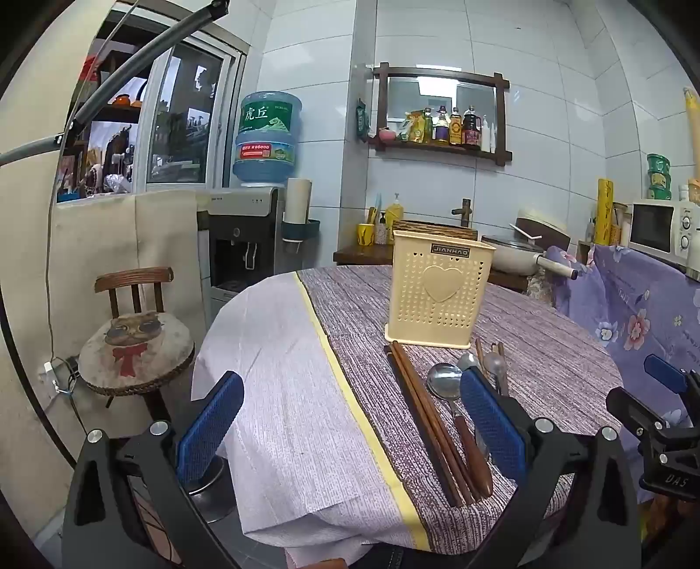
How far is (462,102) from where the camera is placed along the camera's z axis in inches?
42.81

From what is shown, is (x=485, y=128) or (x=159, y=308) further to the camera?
(x=485, y=128)

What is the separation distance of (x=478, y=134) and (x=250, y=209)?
1.10 m

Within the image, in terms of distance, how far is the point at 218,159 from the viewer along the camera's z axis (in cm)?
96.6

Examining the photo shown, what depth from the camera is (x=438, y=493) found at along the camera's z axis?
0.15 m

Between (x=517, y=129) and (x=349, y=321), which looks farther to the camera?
(x=517, y=129)

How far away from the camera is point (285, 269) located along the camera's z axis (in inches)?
40.61

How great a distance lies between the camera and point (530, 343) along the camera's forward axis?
1.261 ft

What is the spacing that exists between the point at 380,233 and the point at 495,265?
1.933ft

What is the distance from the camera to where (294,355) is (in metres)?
0.33

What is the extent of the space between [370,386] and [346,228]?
0.98 m

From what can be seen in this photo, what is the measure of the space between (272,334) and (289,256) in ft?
2.32

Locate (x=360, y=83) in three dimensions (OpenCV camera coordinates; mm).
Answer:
(47, -1016, 1003)

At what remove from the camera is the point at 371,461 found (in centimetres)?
18.1

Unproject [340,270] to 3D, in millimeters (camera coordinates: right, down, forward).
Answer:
(-30, -65, 749)

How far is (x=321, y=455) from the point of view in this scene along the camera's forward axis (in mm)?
184

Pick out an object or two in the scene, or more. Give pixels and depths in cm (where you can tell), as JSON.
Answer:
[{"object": "water dispenser", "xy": [262, 140]}, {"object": "cream perforated utensil holder", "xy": [439, 290], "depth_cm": 34.4}, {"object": "white cloth", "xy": [280, 372], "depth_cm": 28.7}, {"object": "wooden handle", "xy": [474, 459], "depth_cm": 17.1}, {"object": "cat cushion", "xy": [135, 345], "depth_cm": 44.3}]

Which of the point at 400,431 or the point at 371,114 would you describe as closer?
the point at 400,431
